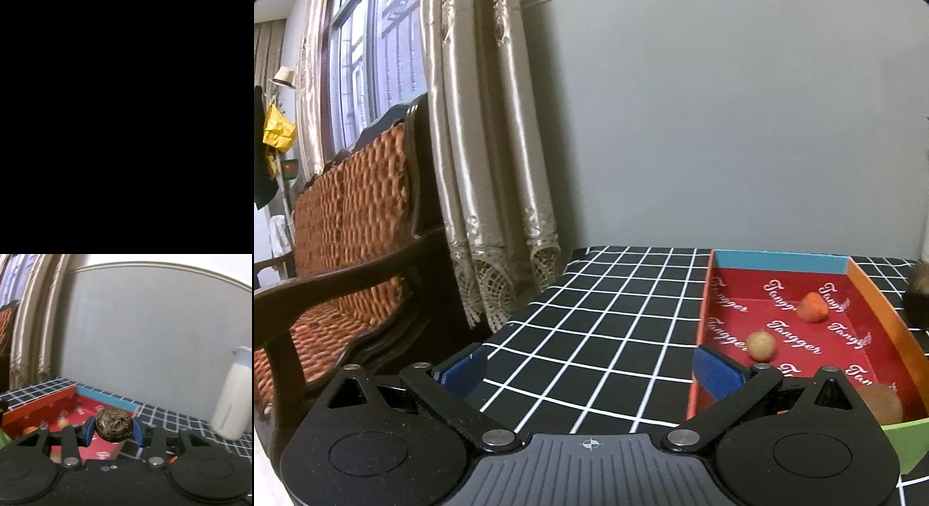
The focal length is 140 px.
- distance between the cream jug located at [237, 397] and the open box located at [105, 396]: 34.6 cm
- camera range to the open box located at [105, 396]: 33.1 cm
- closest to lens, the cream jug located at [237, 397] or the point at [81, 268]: The cream jug located at [237, 397]
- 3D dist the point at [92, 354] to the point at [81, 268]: 45.0 cm
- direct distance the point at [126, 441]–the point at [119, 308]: 46.1 cm
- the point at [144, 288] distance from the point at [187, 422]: 48.6 cm
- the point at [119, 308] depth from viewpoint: 50.0 cm
